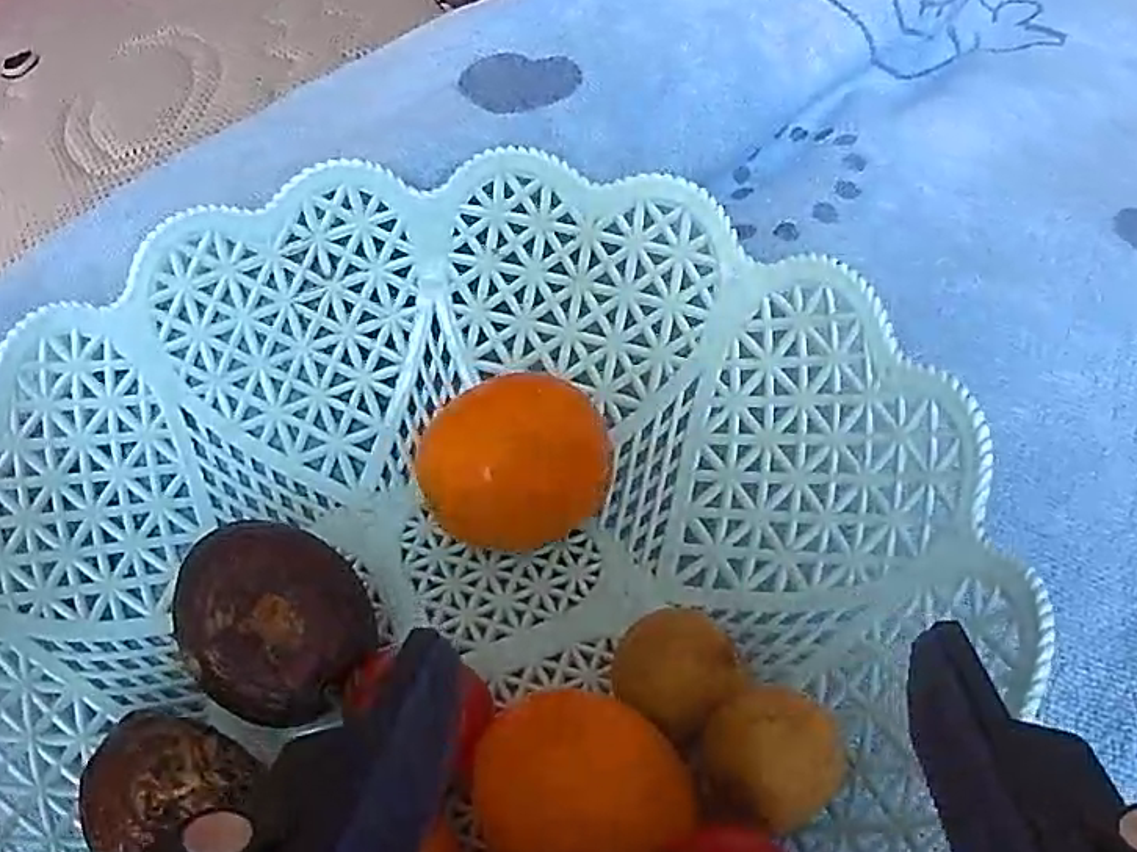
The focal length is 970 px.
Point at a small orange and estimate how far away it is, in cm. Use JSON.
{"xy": [584, 796], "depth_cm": 14.4}
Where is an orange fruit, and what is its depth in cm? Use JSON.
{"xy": [516, 462], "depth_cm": 18.6}
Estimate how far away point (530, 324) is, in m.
0.23
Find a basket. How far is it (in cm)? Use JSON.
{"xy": [802, 484], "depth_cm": 20.1}
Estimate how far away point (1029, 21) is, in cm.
38.8
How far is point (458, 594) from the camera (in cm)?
20.2
